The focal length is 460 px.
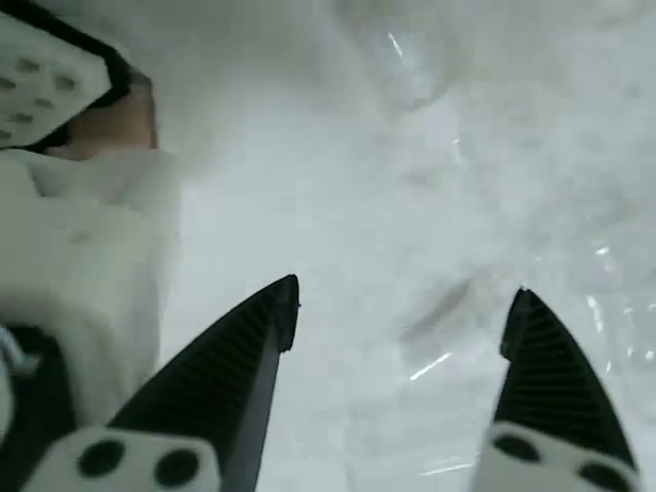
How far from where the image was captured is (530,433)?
3.03 inches

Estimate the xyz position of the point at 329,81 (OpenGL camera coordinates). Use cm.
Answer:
(-0.2, 6.0, -16.9)

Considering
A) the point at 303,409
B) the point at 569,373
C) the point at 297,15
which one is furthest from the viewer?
the point at 303,409

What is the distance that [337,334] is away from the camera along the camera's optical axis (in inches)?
8.22

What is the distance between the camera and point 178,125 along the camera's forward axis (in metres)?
0.170

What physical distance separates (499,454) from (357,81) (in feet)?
0.444

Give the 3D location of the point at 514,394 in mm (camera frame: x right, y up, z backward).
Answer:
(34, -28, -89)

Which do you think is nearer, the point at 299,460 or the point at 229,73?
the point at 229,73

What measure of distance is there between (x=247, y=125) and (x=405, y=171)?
6.4 centimetres

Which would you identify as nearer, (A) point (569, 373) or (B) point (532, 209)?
(A) point (569, 373)

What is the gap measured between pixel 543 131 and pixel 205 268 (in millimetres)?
148

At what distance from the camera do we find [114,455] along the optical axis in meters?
0.073

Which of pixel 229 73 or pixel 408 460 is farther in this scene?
pixel 408 460

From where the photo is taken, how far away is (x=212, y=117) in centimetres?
17.0

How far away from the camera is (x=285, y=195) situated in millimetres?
184

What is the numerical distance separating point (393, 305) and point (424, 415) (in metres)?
0.071

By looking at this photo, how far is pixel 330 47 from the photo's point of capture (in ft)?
0.540

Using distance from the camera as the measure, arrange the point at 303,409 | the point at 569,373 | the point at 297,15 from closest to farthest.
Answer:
1. the point at 569,373
2. the point at 297,15
3. the point at 303,409

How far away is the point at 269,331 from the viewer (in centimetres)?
11.3

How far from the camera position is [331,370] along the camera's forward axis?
0.714 ft

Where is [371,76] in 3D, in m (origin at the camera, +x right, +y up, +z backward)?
(0.013, 0.062, -0.169)

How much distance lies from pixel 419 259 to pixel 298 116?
3.09 inches

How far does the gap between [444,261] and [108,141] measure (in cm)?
13.9
